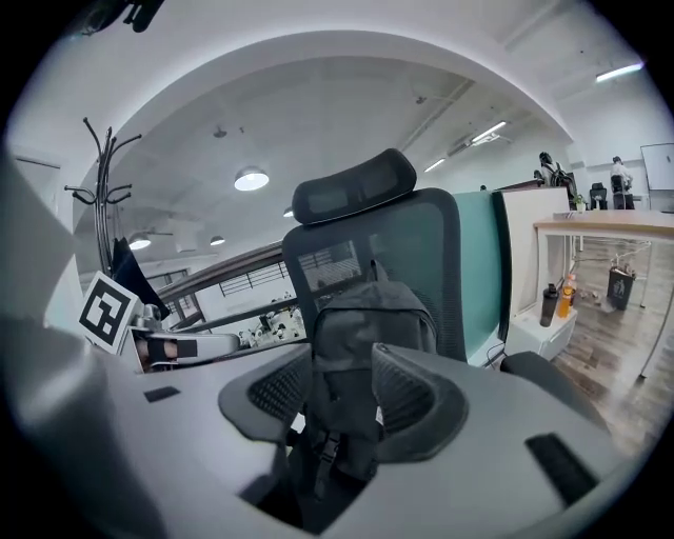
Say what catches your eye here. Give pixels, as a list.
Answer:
- bag [369, 315]
- coat rack [102, 178]

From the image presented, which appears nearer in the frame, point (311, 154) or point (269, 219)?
point (311, 154)

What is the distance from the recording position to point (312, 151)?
3220 millimetres

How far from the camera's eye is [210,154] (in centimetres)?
208.4

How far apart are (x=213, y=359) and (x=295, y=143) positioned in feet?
12.837

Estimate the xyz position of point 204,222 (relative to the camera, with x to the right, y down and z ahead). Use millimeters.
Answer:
(-4145, -1364, 3885)

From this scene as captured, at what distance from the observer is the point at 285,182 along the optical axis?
13.139 ft

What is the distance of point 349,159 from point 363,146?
1.794 ft

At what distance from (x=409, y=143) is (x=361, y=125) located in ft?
5.734

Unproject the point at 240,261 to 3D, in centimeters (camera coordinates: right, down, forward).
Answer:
(-37.7, -2.2, 53.9)

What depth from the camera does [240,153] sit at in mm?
2445

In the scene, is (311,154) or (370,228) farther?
(311,154)

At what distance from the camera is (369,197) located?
0.423 meters

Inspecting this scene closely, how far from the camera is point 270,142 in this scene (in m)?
2.536

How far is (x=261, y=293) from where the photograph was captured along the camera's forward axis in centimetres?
575.4

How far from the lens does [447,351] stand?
352 millimetres

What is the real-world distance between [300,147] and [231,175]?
169.2 centimetres
